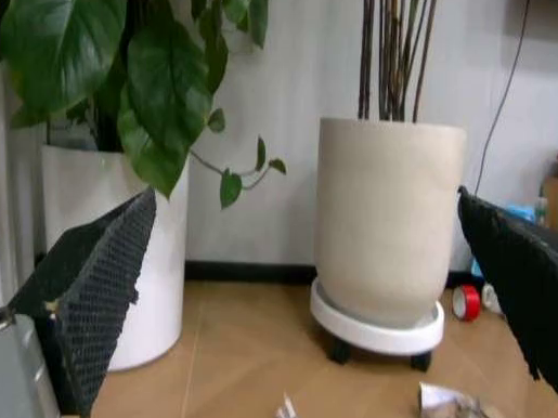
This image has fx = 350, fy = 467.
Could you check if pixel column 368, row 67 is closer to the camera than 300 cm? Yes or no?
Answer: yes
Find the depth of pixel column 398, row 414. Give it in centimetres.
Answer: Somewhere near 84.9 cm.
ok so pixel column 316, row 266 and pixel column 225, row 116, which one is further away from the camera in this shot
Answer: I'd go with pixel column 225, row 116.
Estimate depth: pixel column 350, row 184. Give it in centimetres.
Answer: Its depth is about 93.4 cm.
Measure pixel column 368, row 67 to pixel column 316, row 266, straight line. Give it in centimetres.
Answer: ~49.8 cm
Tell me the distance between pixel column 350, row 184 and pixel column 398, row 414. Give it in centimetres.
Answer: About 43.3 cm, straight-line.
